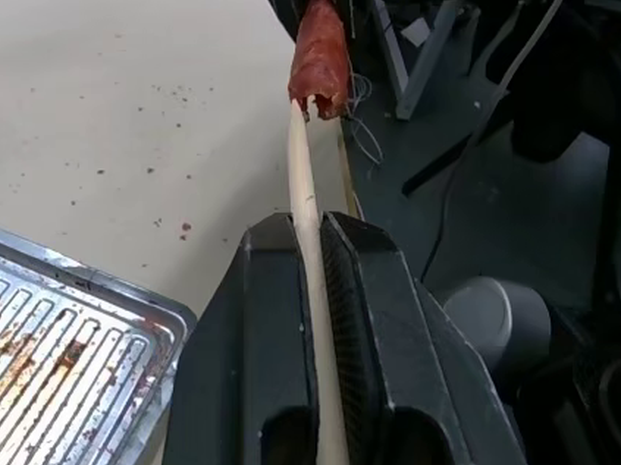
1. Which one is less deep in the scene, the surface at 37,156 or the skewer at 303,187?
The skewer at 303,187 is closer to the camera.
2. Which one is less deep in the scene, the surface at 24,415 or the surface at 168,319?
The surface at 24,415 is closer to the camera.
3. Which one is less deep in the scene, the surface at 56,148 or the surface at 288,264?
The surface at 288,264 is closer to the camera.
